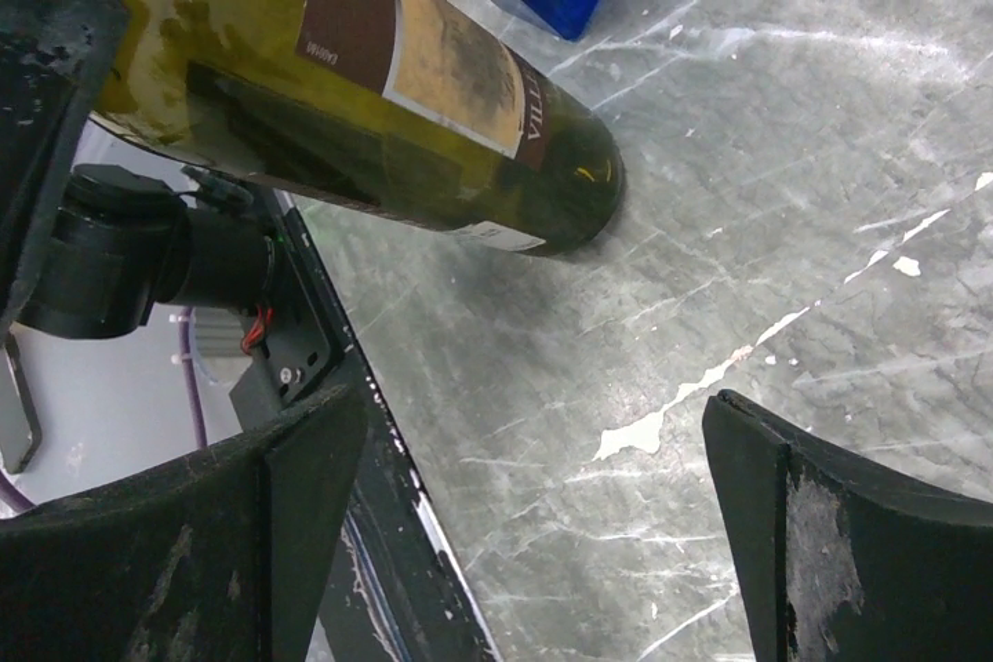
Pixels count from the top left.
The separation between the fingertips and the labelled bottle measures four inches.
